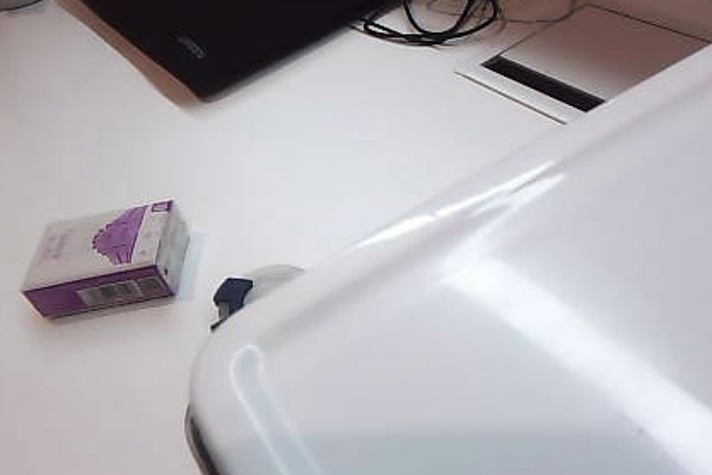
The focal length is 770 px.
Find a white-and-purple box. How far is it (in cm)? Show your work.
Pixel: (105, 260)
Edge pixels: (27, 276), (186, 245)
Span in the image = √((186 − 27)² + (276 − 245)²) = 162 px
Actual span ≈ 8.3 cm
Distance = focal length × actual span ÷ span in the image = 770 × 8.3 ÷ 162 = 39.5 cm
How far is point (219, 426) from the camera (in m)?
0.134
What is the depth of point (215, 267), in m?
0.421
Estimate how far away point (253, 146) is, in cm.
50.3
